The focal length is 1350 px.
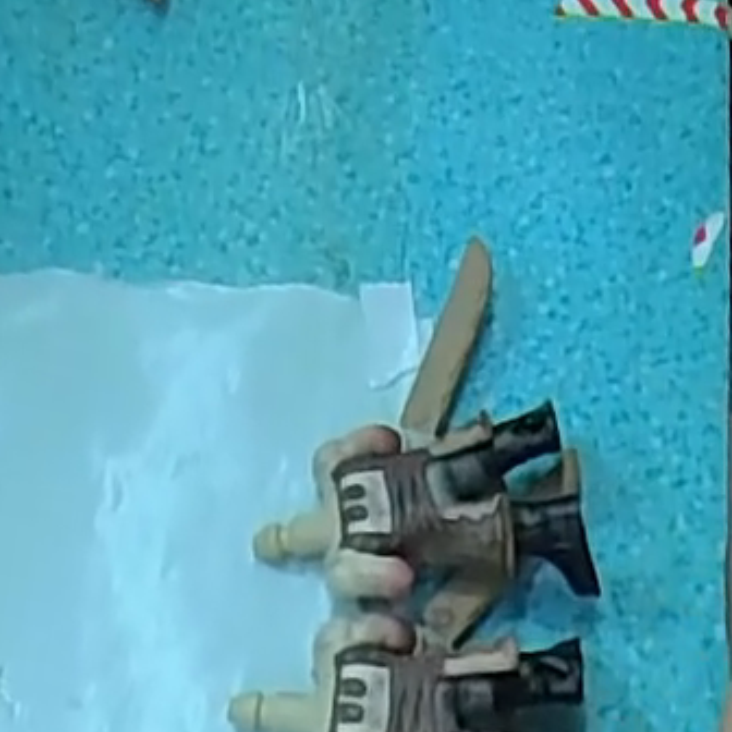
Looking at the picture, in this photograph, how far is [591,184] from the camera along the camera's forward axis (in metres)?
0.309

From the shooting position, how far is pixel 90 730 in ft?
0.811

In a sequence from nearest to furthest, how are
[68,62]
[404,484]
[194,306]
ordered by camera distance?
[404,484] → [194,306] → [68,62]

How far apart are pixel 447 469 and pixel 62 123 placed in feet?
0.416

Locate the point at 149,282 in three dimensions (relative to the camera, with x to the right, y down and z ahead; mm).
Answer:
(-46, -18, 292)

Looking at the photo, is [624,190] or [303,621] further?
[624,190]

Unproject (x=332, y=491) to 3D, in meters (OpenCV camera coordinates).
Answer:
(-0.006, 0.023, 0.259)

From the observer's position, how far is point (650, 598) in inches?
10.43

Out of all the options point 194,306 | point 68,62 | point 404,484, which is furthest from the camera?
point 68,62

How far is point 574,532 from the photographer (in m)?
0.249

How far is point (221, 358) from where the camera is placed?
28.2 centimetres

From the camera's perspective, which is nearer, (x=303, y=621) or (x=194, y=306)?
(x=303, y=621)

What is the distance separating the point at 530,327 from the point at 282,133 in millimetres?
75

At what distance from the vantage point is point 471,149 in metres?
0.313

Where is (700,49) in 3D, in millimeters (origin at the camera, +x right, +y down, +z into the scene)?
(85, -80, 332)

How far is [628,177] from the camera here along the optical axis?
31.1 centimetres

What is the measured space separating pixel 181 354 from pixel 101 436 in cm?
2.4

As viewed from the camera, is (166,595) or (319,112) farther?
(319,112)

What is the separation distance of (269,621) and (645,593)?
0.072 m

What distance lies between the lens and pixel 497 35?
0.329 metres

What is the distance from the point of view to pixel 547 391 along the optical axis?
0.285m

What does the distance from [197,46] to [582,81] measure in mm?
94

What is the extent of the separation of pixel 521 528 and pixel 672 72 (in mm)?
136
